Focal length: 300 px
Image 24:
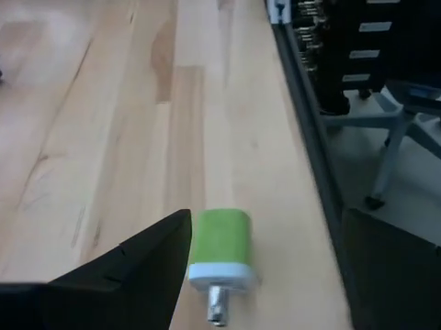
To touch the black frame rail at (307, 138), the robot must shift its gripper 3.7 cm right, 0.2 cm up and 11.4 cm forward.
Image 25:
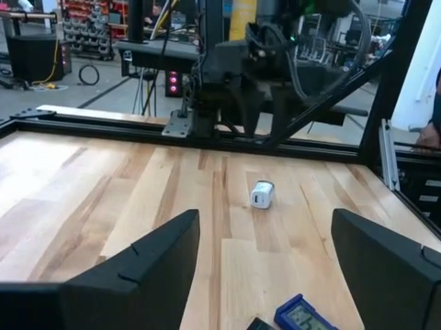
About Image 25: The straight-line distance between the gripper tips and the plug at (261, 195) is 32.7 cm.
